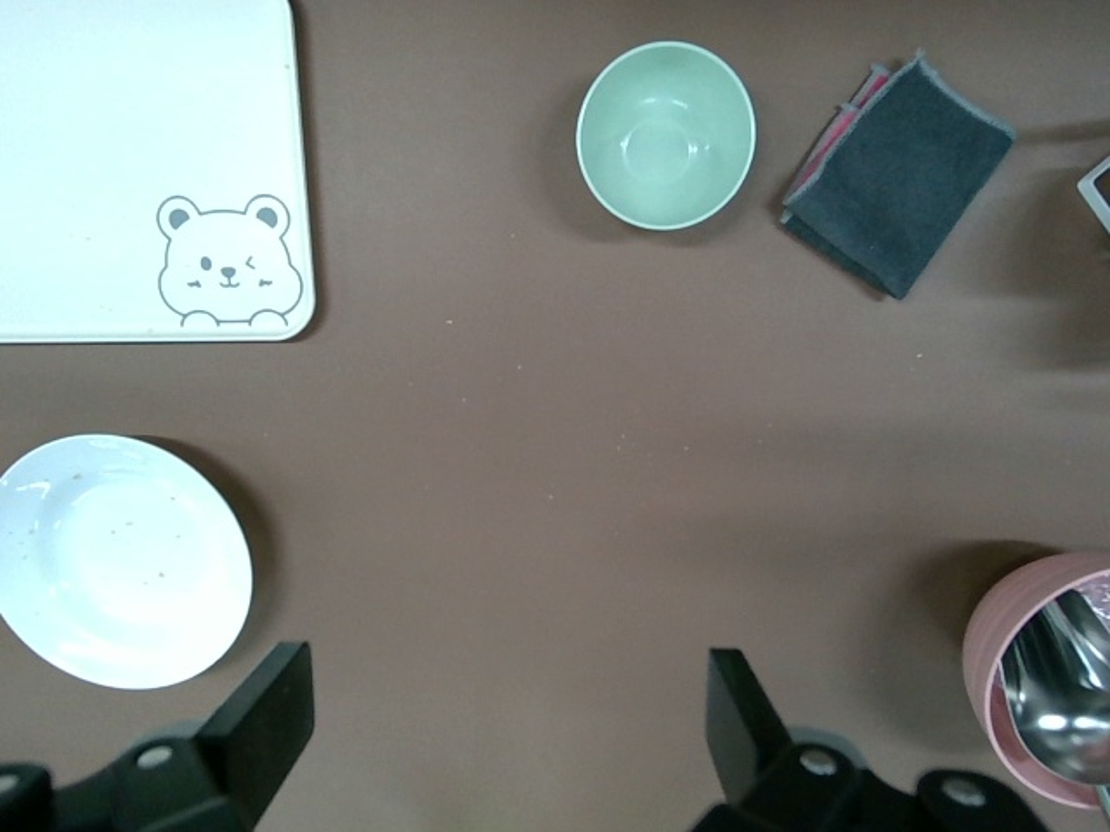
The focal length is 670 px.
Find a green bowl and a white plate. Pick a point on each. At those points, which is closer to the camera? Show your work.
Green bowl: pixel (668, 117), depth ≈ 48.4 cm
White plate: pixel (125, 559), depth ≈ 57.6 cm
Compare the depths: 48.4 < 57.6
Answer: green bowl
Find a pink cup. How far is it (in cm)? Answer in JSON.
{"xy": [1015, 598], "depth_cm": 49.6}
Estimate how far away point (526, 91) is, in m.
0.495
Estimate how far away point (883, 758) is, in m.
0.602
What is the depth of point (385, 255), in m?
0.523
